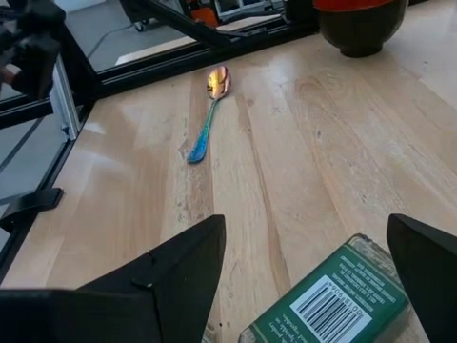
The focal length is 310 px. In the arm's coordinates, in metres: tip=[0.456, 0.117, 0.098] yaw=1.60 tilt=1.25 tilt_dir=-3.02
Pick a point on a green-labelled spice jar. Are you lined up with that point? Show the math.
Green-labelled spice jar: at (336, 300)
Going straight down, the gripper lands at: (327, 296)
Gap right in the image ~ 0.004 m
Gap up in the image ~ -0.002 m
Image right, in the arm's axes = (cos(yaw), sin(yaw)) = (cos(1.60), sin(1.60)) = (-0.029, 1.000)
Image up, in the arm's axes = (-sin(yaw), cos(yaw)) = (-1.000, -0.029)
Move = gap right * image right + gap up * image up = 0.004 * (-0.029, 1.000) + (-0.002) * (-1.000, -0.029) = (0.002, 0.004) m
New position = tip + move = (0.456, 0.117) + (0.002, 0.004) = (0.458, 0.121) m
Distance to move = sqrt(0.002**2 + 0.004**2) = 0.004 m
Lined up (within 0.02 m)? 0.004 < 0.02, so yes
